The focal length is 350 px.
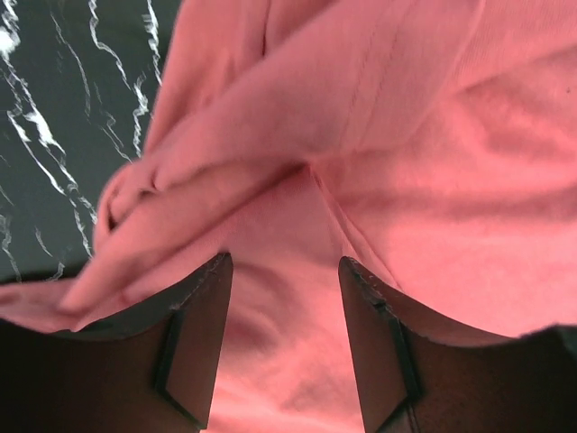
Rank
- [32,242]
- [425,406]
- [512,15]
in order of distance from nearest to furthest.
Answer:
1. [425,406]
2. [512,15]
3. [32,242]

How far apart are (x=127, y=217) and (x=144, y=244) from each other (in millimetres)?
13

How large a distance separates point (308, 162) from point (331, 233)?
3.1cm

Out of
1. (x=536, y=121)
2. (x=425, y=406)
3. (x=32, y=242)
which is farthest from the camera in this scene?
(x=32, y=242)

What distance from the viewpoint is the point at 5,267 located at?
0.677 feet

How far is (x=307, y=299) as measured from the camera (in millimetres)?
160

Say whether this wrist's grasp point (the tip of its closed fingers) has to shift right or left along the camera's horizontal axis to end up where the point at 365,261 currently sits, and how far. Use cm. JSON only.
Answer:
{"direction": "right", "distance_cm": 3.6}

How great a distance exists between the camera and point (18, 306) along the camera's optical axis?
19.2 cm

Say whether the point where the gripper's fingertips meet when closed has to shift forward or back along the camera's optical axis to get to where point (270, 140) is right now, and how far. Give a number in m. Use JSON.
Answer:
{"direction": "back", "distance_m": 0.034}

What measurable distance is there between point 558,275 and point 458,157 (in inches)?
2.81

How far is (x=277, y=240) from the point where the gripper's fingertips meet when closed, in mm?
11

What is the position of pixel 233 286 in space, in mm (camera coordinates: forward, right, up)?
(152, -24, -29)

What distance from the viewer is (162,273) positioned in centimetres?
15.2

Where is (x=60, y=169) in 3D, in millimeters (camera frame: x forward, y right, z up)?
(178, -117, 26)

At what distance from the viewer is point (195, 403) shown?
96mm

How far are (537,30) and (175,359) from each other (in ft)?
0.432

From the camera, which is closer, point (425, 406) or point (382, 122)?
point (425, 406)

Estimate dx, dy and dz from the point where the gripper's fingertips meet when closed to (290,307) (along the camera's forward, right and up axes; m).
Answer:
(0.009, 0.002, -0.020)

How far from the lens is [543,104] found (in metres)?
0.125

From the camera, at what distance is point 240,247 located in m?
0.149

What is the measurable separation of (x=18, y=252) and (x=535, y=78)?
26.4 cm

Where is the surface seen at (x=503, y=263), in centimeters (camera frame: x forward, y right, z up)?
(15.3, 9.4, -1.9)

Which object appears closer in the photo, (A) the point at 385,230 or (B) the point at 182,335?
(B) the point at 182,335

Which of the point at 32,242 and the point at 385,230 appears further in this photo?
the point at 32,242

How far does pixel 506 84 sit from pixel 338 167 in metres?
0.067

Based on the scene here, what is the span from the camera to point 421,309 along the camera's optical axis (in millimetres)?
89

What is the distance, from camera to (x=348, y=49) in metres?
0.098
